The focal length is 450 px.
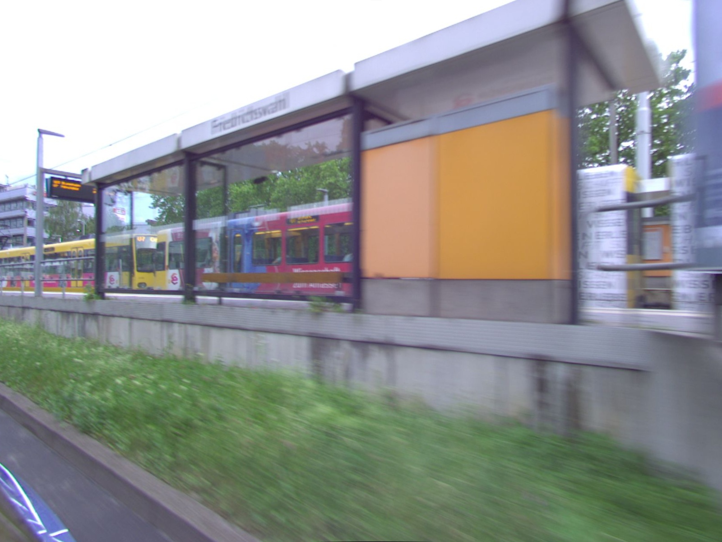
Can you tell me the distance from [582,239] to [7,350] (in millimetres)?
8782

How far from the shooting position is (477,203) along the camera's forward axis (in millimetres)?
3968

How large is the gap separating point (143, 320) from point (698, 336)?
25.9ft

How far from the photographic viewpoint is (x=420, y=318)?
168 inches

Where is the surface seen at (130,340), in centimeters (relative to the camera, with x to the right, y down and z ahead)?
(-417, 123, 834)

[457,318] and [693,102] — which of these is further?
[457,318]

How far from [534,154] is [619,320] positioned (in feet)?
4.69

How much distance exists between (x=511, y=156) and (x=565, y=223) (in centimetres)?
73

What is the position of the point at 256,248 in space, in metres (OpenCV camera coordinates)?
(-3.55, -0.75, 15.46)

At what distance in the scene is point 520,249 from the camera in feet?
12.2

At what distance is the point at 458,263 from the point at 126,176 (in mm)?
7291

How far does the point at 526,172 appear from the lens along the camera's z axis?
3.67 m

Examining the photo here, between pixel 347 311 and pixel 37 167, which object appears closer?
pixel 347 311

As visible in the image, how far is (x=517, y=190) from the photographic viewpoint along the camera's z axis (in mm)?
3722

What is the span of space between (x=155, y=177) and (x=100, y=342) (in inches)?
131

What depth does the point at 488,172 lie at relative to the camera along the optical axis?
3906mm

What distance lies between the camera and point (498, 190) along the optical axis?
3847mm

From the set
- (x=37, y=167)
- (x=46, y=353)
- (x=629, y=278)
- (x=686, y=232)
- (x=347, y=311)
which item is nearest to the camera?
(x=686, y=232)

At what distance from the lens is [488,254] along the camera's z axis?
12.8 ft

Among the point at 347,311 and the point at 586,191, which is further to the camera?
the point at 347,311

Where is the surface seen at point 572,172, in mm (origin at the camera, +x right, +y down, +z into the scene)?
(1651, -741, 3434)

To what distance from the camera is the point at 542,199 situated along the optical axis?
3599mm

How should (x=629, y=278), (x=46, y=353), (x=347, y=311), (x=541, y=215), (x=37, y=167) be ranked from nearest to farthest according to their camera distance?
(x=629, y=278) < (x=541, y=215) < (x=347, y=311) < (x=46, y=353) < (x=37, y=167)
